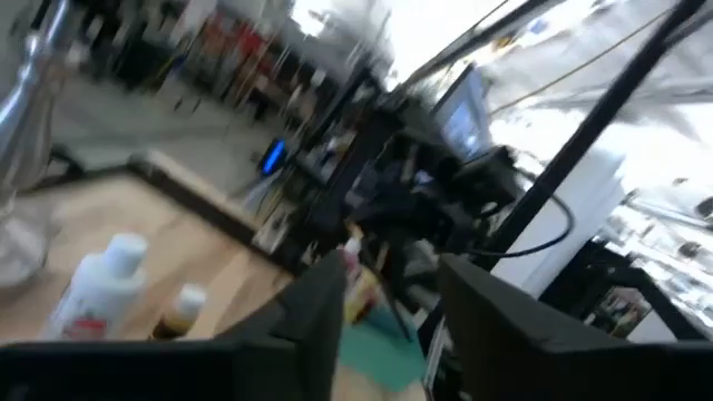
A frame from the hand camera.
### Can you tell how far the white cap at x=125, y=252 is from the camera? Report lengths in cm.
~26.4 cm.

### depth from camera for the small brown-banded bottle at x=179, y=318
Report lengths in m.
~0.371 m.

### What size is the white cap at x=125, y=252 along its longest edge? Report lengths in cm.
~3.6 cm.

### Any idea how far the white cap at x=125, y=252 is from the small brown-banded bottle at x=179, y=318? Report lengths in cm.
~13.6 cm.

